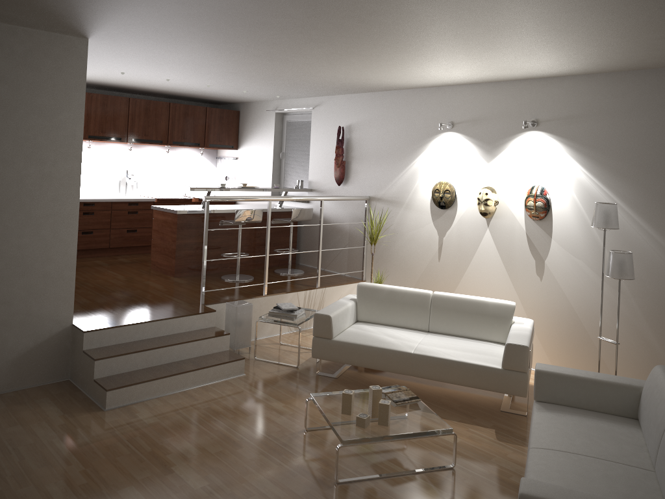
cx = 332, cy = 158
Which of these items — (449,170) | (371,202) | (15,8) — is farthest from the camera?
(371,202)

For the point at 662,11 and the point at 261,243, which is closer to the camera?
the point at 662,11

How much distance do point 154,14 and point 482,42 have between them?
2311mm

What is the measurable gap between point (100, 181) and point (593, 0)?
7283 mm

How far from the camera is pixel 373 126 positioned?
7096 mm

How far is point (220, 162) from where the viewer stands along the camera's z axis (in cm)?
954

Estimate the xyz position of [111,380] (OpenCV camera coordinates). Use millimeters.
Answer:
(-1672, 1678, 4301)

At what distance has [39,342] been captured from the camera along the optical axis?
451 cm

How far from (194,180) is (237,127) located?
46.1 inches

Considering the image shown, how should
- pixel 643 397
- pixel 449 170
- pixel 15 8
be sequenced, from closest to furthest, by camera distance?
1. pixel 643 397
2. pixel 15 8
3. pixel 449 170

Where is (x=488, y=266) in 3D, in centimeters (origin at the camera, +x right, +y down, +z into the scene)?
(160, 111, 583)

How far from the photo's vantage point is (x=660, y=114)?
15.5ft

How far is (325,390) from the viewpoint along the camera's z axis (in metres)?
4.70

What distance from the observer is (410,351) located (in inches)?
182

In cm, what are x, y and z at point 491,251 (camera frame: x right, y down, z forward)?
(162, 95, 582)

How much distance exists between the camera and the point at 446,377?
14.7ft

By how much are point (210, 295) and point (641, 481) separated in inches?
164

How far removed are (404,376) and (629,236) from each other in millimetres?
2302

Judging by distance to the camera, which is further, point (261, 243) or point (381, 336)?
point (261, 243)

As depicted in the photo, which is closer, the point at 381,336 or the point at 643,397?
the point at 643,397

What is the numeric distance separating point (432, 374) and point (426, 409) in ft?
2.36

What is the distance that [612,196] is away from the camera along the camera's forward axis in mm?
4980

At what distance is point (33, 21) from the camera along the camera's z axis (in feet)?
13.6
